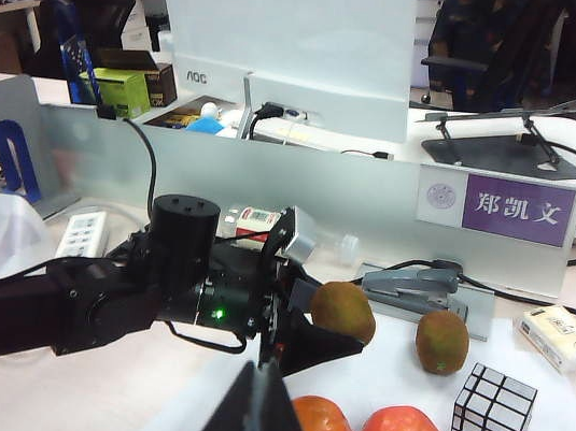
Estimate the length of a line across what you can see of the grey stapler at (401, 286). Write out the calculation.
Physical span ≈ 11.0 cm
Edges: (363, 281), (450, 294)
Span in pixels = √((450 - 363)² + (294 - 281)²) = 88 px
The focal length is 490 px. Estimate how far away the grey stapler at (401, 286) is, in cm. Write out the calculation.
Depth = focal length × physical span / span in pixels = 490 × 11.0 / 88 = 61.2 cm
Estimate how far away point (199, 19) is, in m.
0.925
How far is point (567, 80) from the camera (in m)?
3.314
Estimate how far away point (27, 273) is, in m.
0.395
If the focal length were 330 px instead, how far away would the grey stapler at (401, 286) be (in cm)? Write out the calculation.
Depth = focal length × physical span / span in pixels = 330 × 11.0 / 88 = 41.2 cm
